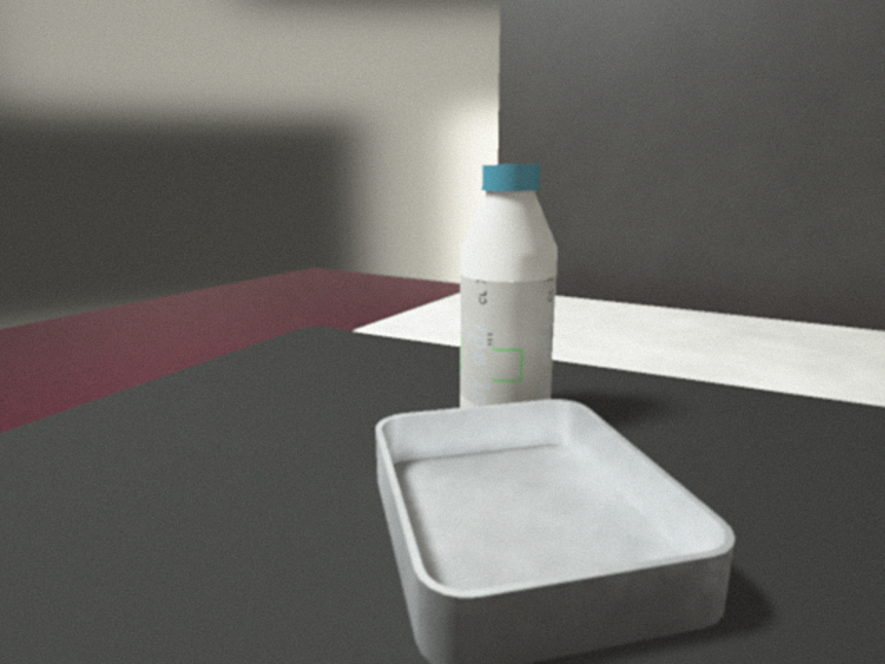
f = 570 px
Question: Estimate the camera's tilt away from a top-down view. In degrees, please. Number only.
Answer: 75

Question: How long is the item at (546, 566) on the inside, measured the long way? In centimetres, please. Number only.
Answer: 12.1

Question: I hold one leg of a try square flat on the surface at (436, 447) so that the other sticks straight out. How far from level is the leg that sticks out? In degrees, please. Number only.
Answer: 0

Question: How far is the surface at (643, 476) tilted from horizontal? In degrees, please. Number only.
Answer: 90

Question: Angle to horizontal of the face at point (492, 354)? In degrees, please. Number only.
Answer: 90

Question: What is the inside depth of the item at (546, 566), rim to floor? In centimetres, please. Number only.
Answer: 2.3

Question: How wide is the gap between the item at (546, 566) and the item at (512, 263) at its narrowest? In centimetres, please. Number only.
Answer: 1.7

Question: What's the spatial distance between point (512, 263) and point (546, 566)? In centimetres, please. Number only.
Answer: 14.3

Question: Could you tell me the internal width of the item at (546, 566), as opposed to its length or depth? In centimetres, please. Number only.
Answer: 9.8

